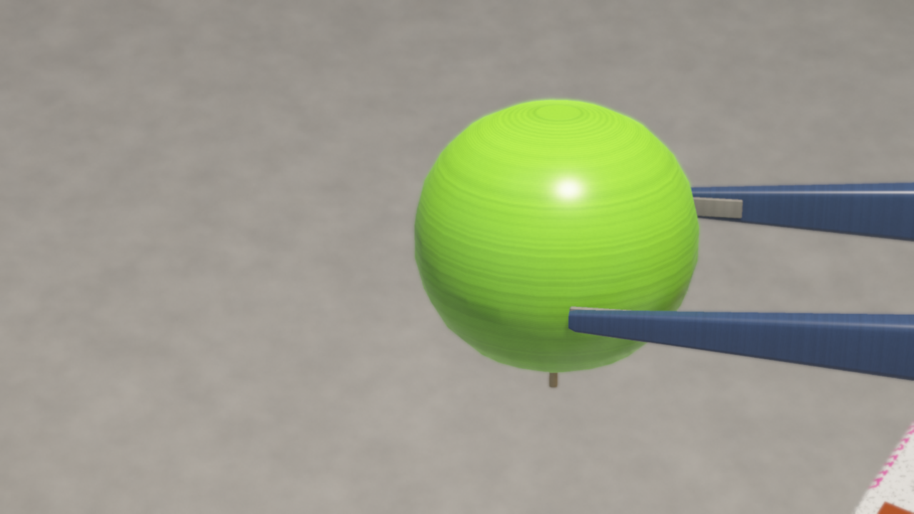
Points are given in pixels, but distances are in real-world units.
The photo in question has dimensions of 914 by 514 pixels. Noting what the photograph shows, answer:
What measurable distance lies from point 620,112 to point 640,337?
7.504ft

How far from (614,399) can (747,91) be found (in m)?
0.733

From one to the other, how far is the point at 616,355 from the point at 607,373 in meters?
1.779

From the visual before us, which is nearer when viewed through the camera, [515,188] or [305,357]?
[515,188]

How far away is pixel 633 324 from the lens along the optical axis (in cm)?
48.4

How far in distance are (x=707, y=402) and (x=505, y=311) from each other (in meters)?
1.777

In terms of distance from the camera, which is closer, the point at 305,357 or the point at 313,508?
the point at 313,508

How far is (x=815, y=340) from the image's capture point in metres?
0.475

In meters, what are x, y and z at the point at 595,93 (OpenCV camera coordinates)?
(0.197, -0.231, 2.792)

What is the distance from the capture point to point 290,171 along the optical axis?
102.57 inches

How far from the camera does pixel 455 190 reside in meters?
0.501

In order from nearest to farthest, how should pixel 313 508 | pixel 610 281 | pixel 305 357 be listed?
pixel 610 281, pixel 313 508, pixel 305 357

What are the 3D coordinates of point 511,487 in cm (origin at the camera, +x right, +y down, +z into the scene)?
(5.9, 24.8, 211.9)

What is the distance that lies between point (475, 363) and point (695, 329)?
5.945 feet

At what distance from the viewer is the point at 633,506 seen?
210.1 cm

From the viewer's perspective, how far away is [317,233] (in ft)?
8.179

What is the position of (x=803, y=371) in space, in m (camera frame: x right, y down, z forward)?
(0.404, 0.134, 2.296)

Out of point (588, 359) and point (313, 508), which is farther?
point (313, 508)

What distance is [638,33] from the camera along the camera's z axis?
9.637ft

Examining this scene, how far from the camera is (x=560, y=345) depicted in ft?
1.639

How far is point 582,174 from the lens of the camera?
49.1cm

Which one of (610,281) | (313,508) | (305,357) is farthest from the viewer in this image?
(305,357)

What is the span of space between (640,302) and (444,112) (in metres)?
2.252
